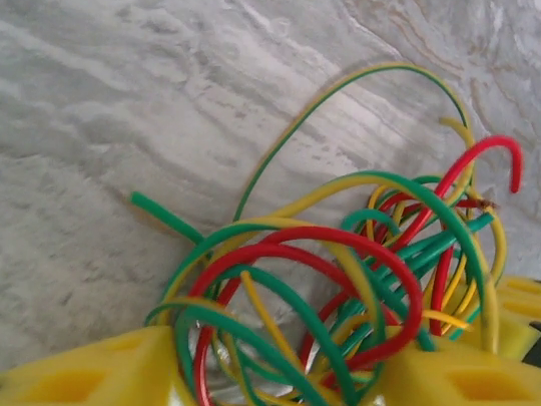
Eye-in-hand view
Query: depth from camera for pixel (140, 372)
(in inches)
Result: In this image, the depth of pixel (140, 372) is roughly 2.9 inches.
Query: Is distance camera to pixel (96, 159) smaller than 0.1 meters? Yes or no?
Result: Yes.
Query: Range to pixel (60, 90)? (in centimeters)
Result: Pixel (60, 90) lies at roughly 7.8 centimeters from the camera.
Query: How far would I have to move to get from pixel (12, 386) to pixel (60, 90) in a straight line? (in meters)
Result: Going straight from pixel (12, 386) to pixel (60, 90) covers 0.055 meters.
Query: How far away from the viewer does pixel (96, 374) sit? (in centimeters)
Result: Looking through the camera, pixel (96, 374) is about 7.0 centimeters away.
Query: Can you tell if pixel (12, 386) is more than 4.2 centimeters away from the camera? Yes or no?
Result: Yes.
